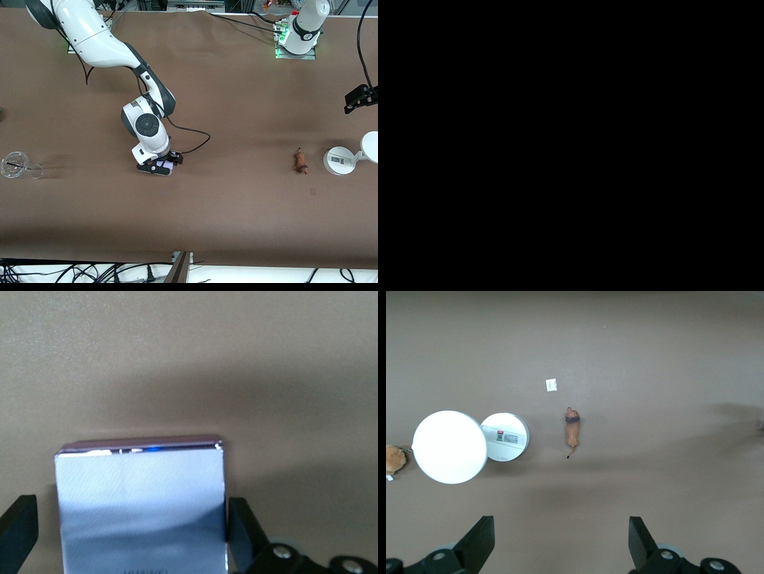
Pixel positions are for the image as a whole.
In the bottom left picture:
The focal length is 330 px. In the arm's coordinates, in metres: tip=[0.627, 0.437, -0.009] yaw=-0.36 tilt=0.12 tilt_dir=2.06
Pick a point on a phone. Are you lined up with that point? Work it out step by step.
Phone: at (139, 508)
Where the gripper would land: (136, 505)
Offset right in the image: about 0.004 m
Offset up in the image: about 0.006 m
Image right, in the arm's axes = (cos(yaw), sin(yaw)) = (cos(-0.36), sin(-0.36)) = (0.936, -0.352)
Image up, in the arm's axes = (-sin(yaw), cos(yaw)) = (0.352, 0.936)
Move = offset right * image right + offset up * image up = 0.004 * (0.936, -0.352) + 0.006 * (0.352, 0.936) = (0.006, 0.004) m
Goal = tip + move = (0.627, 0.437) + (0.006, 0.004) = (0.633, 0.441) m
Length of the move = sqrt(0.006^2 + 0.004^2) = 0.007 m
Lined up (within 0.02 m)? 0.007 < 0.02, so yes
